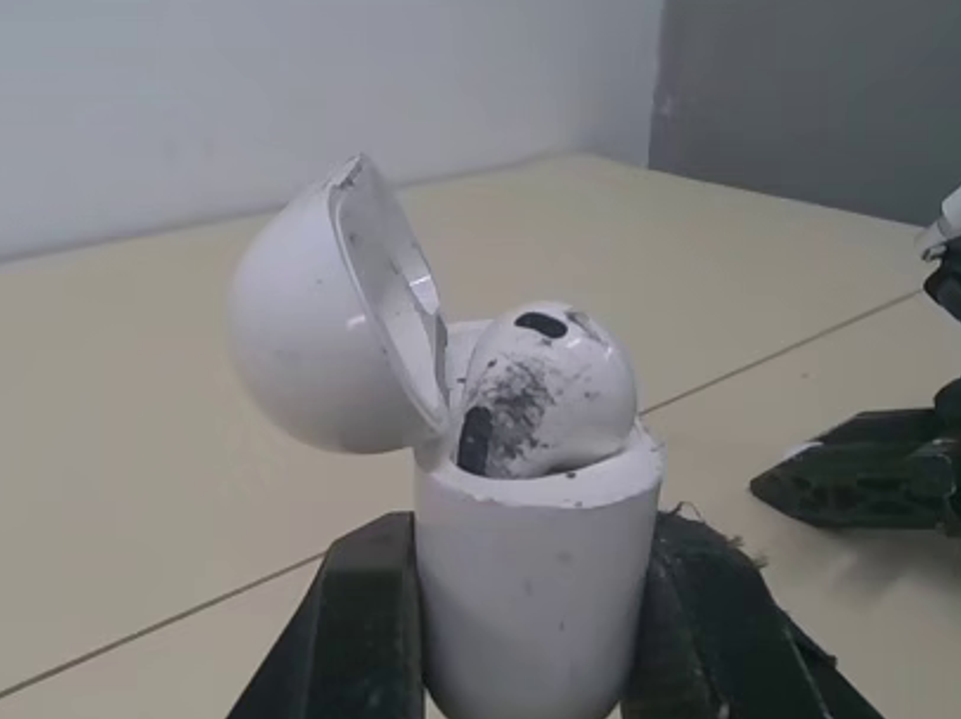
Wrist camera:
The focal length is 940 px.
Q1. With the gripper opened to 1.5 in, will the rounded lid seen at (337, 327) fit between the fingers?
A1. yes

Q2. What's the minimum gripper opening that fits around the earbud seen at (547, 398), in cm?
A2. about 1.4 cm

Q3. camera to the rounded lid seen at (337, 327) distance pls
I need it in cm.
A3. about 6.8 cm

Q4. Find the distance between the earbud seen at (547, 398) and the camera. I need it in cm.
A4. about 7.1 cm

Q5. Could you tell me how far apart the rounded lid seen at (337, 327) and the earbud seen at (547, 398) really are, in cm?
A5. about 1.7 cm

